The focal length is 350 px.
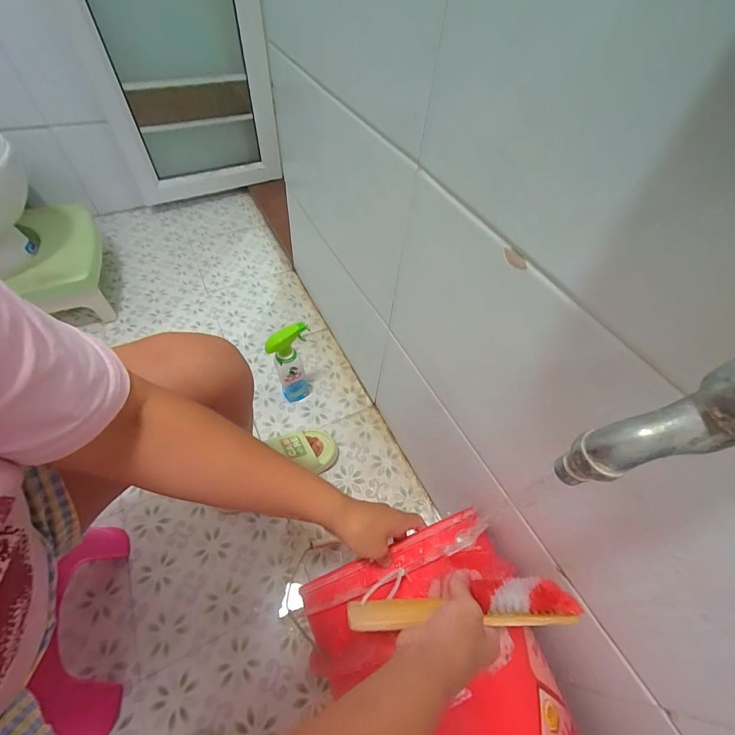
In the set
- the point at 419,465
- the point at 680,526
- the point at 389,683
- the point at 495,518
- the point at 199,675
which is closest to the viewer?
the point at 389,683

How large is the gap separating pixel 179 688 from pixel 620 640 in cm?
67.1

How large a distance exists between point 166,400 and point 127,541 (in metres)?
0.604

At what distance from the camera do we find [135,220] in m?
1.458

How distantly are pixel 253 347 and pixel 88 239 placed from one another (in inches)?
27.40

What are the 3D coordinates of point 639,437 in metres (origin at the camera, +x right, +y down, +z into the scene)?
(0.110, 0.028, 0.140)

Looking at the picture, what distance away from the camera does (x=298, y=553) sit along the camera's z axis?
0.716 meters

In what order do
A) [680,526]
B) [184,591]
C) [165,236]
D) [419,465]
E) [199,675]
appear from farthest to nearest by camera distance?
[165,236]
[419,465]
[184,591]
[199,675]
[680,526]

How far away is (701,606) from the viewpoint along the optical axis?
292 millimetres

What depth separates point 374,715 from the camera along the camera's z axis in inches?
8.88

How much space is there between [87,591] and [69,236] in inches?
42.47

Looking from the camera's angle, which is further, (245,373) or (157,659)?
(157,659)

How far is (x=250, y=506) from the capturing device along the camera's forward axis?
0.329m

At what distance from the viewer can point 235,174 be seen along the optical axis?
1447mm

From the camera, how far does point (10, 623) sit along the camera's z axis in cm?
25.4

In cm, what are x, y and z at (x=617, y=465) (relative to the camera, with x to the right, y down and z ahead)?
(10.5, 4.1, 14.6)

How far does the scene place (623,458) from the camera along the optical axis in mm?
143

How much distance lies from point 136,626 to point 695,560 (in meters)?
0.826

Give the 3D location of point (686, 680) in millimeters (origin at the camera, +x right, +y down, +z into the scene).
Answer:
(307, 302, 333)

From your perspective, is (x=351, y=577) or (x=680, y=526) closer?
(x=680, y=526)

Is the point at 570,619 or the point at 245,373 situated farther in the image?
the point at 245,373

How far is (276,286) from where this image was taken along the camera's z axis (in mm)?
1197

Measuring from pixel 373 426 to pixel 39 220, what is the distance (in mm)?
1267
